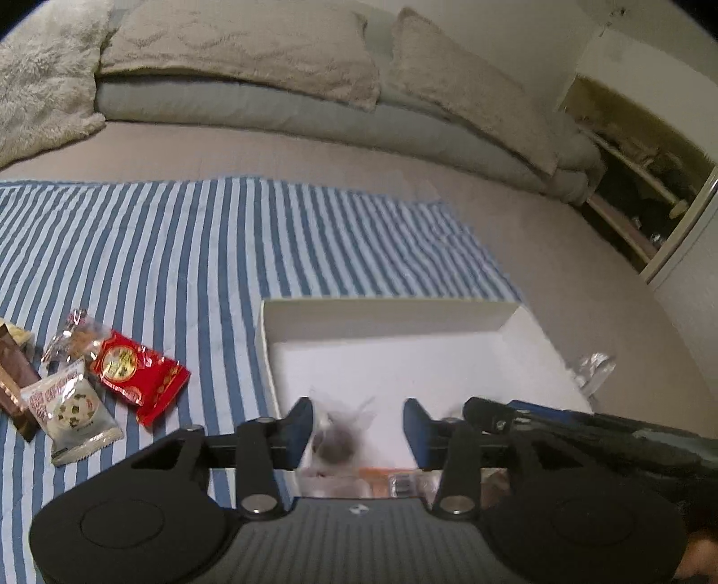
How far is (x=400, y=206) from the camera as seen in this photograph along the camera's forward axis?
21.72 inches

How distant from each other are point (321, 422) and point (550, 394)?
0.279 m

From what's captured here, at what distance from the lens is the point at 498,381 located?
1.178ft

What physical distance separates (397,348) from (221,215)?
27.1 centimetres

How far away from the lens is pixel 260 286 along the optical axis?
0.332m

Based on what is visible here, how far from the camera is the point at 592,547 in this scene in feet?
0.126

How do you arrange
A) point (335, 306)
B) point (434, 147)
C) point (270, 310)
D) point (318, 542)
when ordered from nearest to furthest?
point (318, 542) < point (270, 310) < point (335, 306) < point (434, 147)

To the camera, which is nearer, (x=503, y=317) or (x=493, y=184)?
(x=503, y=317)

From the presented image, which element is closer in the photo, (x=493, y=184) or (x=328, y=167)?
(x=328, y=167)

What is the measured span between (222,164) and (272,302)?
1.324 ft

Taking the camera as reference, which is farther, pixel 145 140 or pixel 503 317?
pixel 145 140

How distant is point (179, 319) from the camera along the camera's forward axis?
27.3 centimetres

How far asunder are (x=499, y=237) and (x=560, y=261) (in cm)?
22.3

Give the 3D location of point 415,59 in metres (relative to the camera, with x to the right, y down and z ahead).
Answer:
(0.165, -0.769, 0.726)

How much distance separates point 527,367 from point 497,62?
1.325 metres

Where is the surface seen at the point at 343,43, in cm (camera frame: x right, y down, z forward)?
(-3.8, -72.7, 63.3)

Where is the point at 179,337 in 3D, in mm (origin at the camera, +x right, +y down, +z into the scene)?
(-155, 10, 262)

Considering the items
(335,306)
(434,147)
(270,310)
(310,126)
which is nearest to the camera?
(270,310)

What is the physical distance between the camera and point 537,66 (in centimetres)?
98.1

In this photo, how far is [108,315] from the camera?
0.248 m

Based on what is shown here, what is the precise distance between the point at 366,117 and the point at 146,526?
0.896 meters

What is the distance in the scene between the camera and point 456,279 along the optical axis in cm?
45.4

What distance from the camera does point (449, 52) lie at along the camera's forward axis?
0.766 meters
